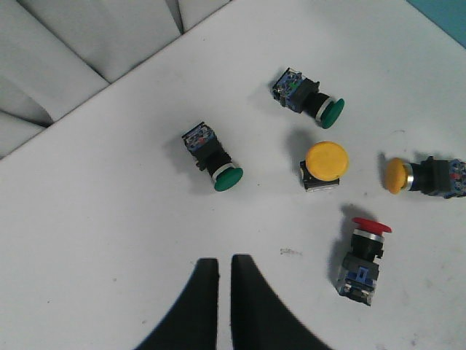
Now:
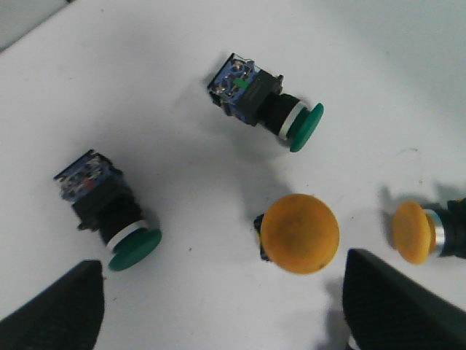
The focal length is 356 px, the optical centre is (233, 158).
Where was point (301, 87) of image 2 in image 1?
[331, 90]
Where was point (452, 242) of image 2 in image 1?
[417, 181]
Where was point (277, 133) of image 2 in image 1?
[314, 117]
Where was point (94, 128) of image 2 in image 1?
[200, 112]
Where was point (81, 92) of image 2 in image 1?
[193, 90]
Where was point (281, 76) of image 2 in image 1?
[318, 82]
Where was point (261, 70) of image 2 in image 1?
[306, 78]
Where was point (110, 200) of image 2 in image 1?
[214, 150]
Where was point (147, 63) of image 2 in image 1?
[234, 73]
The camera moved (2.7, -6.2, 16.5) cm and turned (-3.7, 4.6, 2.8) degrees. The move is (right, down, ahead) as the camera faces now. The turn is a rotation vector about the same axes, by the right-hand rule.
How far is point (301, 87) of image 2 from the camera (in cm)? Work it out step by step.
In image 1: (331, 90)
Lens distortion: small
Corrected for the turn = (331, 90) rotated by (3.7, -4.6, -2.8) degrees = (298, 63)
Shift in y = 63 - 87 = -24 px
Pixels from centre = 63 - 158 = -95 px
Depth = (focal length * move down - pixels from centre * move ahead) / shift = (356 * (-6.2) - (-95) * 16.5) / (-24) = (-2207.2 - (-1567.5)) / (-24) = -639.7 / (-24) = 26.7 cm
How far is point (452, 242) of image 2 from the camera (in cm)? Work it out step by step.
In image 1: (417, 181)
Lens distortion: small
Corrected for the turn = (417, 181) rotated by (3.7, -4.6, -2.8) degrees = (382, 150)
Shift in y = 150 - 242 = -92 px
Pixels from centre = 150 - 158 = -8 px
Depth = (focal length * move down - pixels from centre * move ahead) / shift = (356 * (-6.2) - (-8) * 16.5) / (-92) = (-2207.2 - (-132)) / (-92) = -2075.2 / (-92) = 22.6 cm
